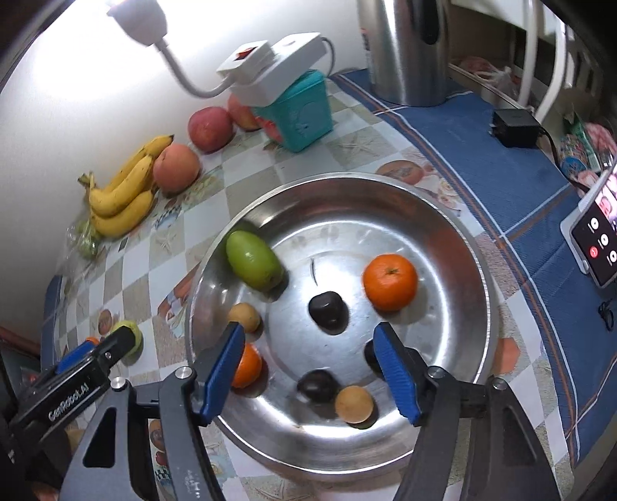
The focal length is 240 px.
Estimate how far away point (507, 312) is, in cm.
13.8
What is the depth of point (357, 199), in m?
0.196
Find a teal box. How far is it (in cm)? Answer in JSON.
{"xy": [304, 115], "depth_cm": 22.5}
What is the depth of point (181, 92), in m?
0.285
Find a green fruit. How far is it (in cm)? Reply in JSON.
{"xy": [254, 260], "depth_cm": 18.1}
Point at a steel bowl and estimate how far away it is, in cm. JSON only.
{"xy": [443, 215], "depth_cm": 15.3}
